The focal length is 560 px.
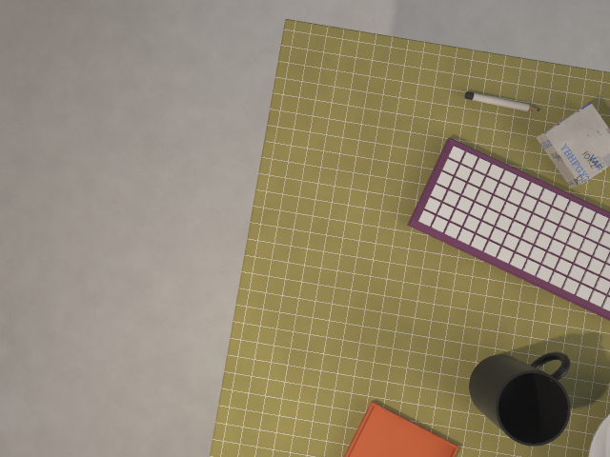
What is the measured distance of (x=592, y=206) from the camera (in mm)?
738

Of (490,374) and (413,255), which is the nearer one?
(490,374)

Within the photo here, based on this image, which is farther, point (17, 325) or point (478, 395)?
point (17, 325)

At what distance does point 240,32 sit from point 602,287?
1056mm

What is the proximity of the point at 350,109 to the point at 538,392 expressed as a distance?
44.5 centimetres

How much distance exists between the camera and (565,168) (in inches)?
28.84

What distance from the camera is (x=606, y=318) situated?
0.735 meters

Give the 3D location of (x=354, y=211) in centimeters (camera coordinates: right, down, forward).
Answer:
(6.6, -2.3, 75.1)

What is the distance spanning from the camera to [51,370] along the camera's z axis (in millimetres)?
1374

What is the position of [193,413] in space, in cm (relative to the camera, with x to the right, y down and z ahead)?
(-27.6, 45.7, 136.9)

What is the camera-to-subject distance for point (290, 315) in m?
0.744

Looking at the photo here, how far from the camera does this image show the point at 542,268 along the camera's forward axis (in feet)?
2.396

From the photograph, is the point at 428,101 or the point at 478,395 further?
the point at 428,101

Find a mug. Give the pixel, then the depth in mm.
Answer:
(523, 398), 735 mm

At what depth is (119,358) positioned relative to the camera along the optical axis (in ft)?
4.515

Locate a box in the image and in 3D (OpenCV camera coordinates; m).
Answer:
(579, 145), at (0.359, -0.109, 0.727)

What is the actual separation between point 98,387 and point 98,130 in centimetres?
64.0

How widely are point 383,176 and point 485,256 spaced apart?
0.171 meters

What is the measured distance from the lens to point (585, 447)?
28.96 inches
